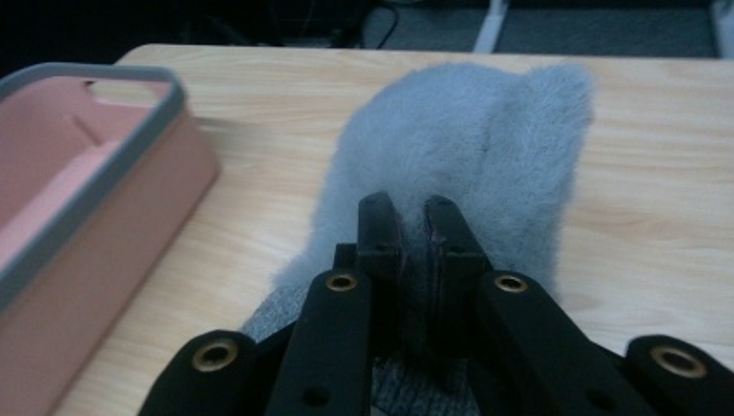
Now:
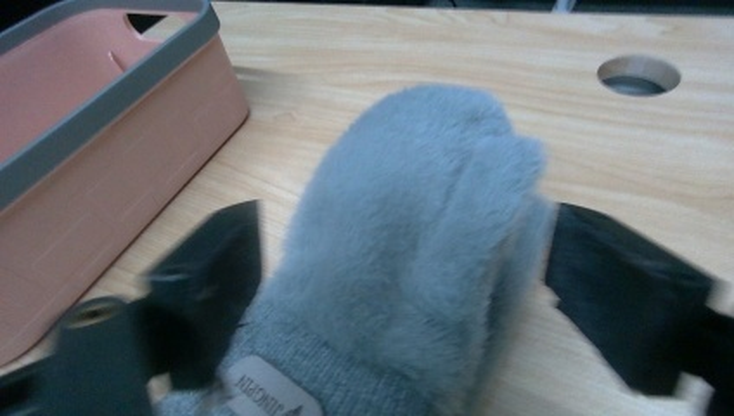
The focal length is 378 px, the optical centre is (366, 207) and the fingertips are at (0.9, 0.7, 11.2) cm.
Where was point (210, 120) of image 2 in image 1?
[185, 183]
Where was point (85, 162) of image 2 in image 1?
[79, 246]
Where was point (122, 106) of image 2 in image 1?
[109, 190]
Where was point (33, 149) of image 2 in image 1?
[35, 247]
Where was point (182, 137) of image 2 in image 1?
[162, 204]
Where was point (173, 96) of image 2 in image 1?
[153, 169]
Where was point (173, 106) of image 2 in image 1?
[153, 178]
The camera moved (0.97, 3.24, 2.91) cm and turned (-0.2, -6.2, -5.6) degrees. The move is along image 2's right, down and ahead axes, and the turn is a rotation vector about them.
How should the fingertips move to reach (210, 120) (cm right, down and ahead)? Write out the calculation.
Same point in image 1: (185, 183)
Lens distortion: small
Without the rotation = (185, 183) rotated by (0.2, 6.2, 5.6) degrees = (236, 168)
Shift in y = 168 - 120 = 48 px
Pixels from centre = 168 - 207 = -39 px
Depth = (focal length * move down - pixels from centre * move ahead) / shift = (378 * 3.24 - (-39) * 2.91) / 48 = (1224.72 - (-113.49)) / 48 = 1338.21 / 48 = 27.9 cm
Right of the camera = (x - centre x) * depth / focal length = (210 - 366) * 27.9 / 378 = -11.5 cm
Down from the camera = (y - centre y) * depth / focal length = (120 - 207) * 27.9 / 378 = -6.4 cm
From the fingertips = (right, down, depth) - fingertips = (-11.5, -6.4, 27.9) - (0.9, 0.7, 11.2) = (-12.4, -7.1, 16.7) cm
Would closing now pinch that exact spot? no
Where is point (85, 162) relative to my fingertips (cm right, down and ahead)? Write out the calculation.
Same point in image 1: (79, 246)
Lens distortion: small
Without the rotation = (79, 246) rotated by (0.2, 6.2, 5.6) degrees = (137, 218)
Shift in y = 218 - 162 = 56 px
Pixels from centre = 218 - 207 = 11 px
Depth = (focal length * move down - pixels from centre * move ahead) / shift = (378 * 3.24 - 11 * 2.91) / 56 = (1224.72 - 32.01) / 56 = 1192.71 / 56 = 21.3 cm
Right of the camera: about -16.0 cm
Down from the camera: about -2.6 cm
From the fingertips = (right, down, depth) - fingertips = (-16.0, -2.6, 21.3) - (0.9, 0.7, 11.2) = (-16.9, -3.3, 10.1) cm
Would closing now pinch that exact spot? no
